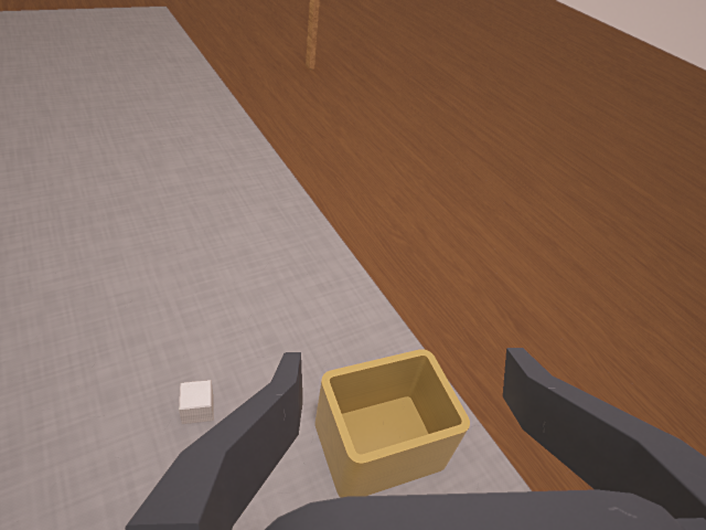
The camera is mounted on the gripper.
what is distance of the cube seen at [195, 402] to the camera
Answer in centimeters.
approximately 43.0 centimeters
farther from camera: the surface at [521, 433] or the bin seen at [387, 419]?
the surface at [521, 433]
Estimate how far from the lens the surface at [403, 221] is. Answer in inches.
approximately 81.1 inches
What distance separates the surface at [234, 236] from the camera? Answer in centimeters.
approximately 62.8 centimeters
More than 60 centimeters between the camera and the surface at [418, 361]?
no
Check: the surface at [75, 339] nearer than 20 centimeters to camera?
no
